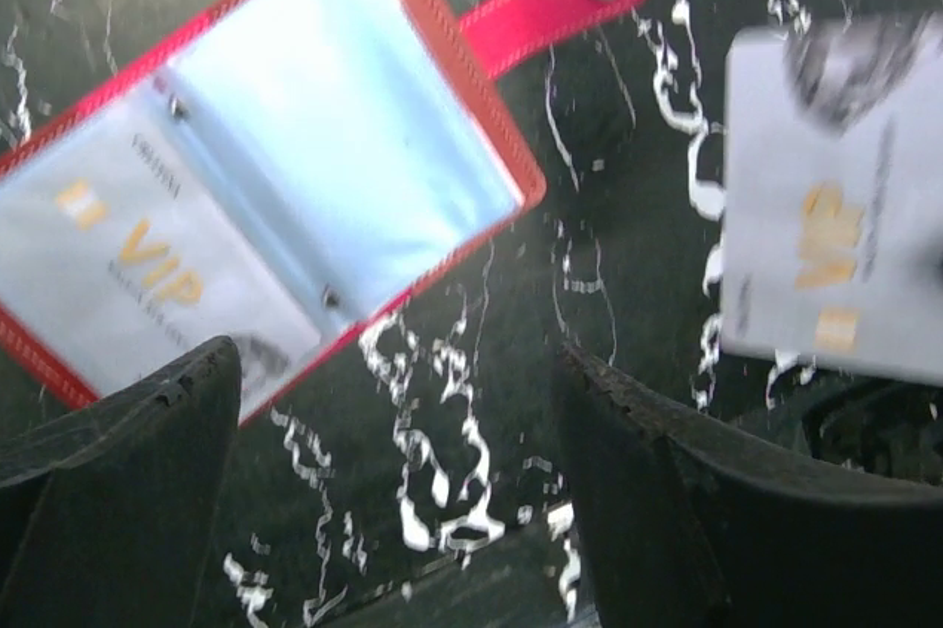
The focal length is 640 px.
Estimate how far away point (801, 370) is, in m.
0.284
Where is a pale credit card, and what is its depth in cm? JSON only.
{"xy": [879, 107], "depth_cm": 13.4}
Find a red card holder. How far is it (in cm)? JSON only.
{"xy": [263, 186], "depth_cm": 18.1}
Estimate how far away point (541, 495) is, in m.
0.260
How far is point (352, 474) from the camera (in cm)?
23.1
